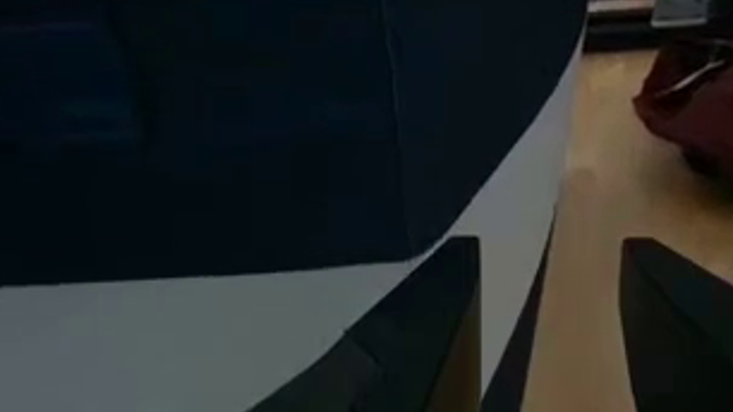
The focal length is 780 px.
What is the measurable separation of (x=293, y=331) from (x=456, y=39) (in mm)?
74

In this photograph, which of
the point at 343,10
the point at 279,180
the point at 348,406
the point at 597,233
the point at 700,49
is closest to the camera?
the point at 348,406

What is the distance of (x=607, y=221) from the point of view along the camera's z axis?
453mm

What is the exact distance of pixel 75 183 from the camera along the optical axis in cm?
16.7

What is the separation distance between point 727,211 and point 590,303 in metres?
0.113

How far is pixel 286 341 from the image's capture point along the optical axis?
181 mm

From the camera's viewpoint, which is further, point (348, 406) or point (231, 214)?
point (231, 214)

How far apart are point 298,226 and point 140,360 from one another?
0.060 m

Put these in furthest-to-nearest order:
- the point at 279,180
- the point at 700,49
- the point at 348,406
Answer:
1. the point at 700,49
2. the point at 279,180
3. the point at 348,406

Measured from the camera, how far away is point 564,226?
0.458 metres

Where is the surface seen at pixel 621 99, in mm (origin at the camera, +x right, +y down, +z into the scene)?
(208, -86, 607)

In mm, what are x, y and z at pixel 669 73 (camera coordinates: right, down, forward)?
(224, -98, 544)

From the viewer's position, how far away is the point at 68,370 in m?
0.204

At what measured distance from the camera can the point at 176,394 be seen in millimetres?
200

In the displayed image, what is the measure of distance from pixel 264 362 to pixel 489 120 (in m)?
0.076

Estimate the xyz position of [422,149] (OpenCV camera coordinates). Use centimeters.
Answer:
(1.1, -1.1, 15.2)

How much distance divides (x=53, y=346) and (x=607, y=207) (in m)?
0.348

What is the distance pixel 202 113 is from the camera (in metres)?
0.150

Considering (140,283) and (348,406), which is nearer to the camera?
(348,406)

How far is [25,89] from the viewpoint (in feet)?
0.508

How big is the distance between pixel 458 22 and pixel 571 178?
0.377m

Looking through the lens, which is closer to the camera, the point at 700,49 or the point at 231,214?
the point at 231,214

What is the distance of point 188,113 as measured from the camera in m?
0.151
